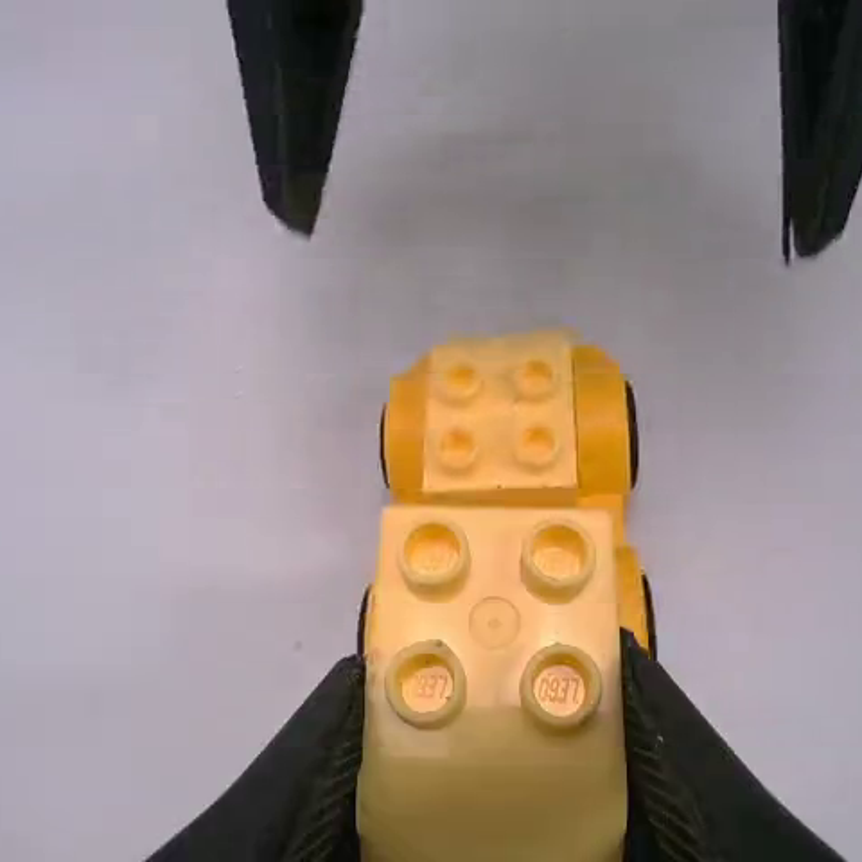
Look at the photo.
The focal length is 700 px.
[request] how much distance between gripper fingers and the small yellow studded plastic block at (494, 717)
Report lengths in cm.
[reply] Straight-line range from the fingertips to the small yellow studded plastic block at (494, 717): 1.1 centimeters.
